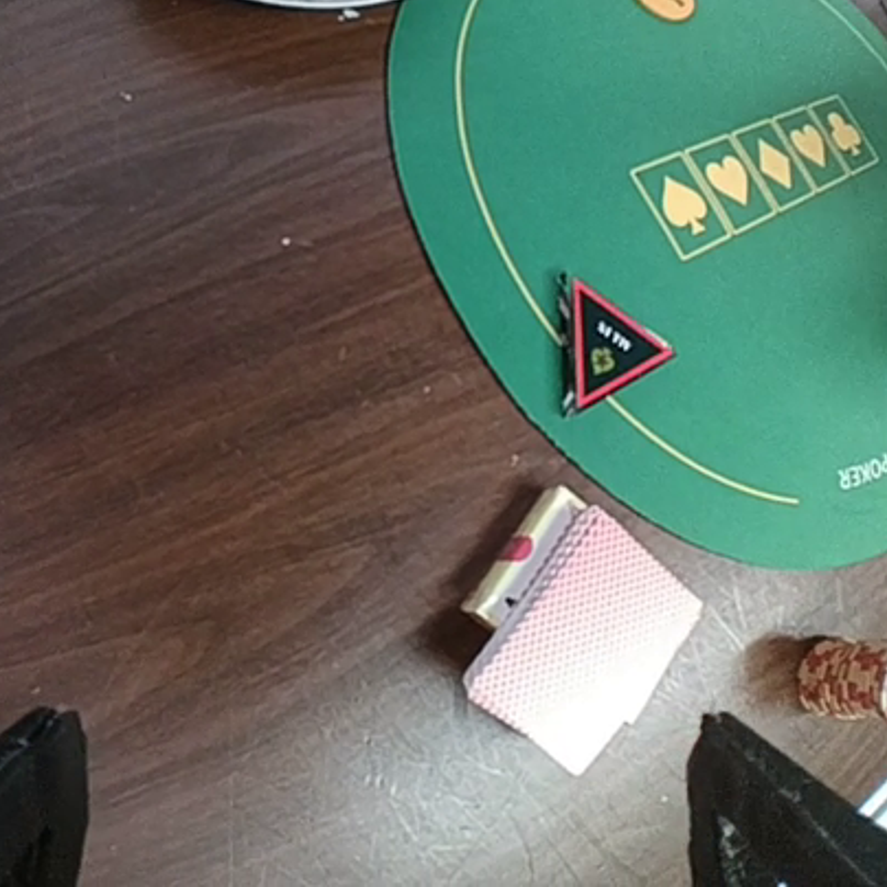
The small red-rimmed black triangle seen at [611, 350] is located 10.6 in from the end effector's fingertips.
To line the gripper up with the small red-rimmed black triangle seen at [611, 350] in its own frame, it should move 4.2 in right and 1.4 in down.
